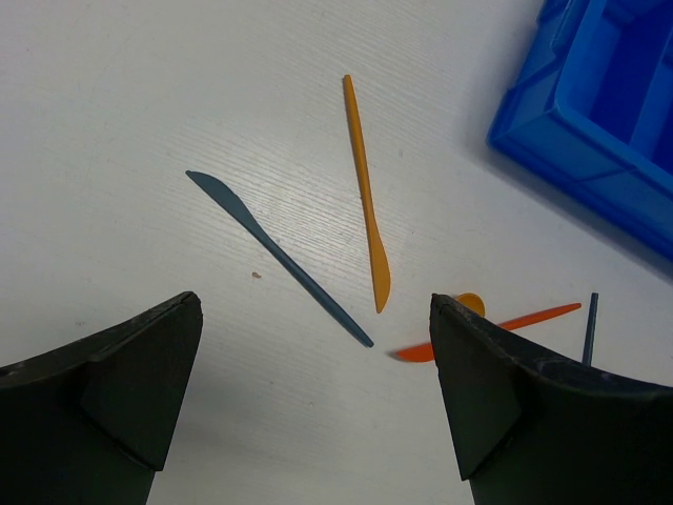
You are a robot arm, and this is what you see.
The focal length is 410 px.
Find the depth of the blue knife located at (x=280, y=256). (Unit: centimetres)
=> 30.8 centimetres
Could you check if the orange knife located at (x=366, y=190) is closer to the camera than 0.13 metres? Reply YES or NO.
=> NO
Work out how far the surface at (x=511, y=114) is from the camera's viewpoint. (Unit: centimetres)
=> 33.8 centimetres
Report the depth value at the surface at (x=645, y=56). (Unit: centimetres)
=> 36.0 centimetres
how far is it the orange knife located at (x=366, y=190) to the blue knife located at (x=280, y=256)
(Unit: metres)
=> 0.085 metres
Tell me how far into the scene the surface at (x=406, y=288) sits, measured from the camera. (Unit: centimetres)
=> 33.3 centimetres
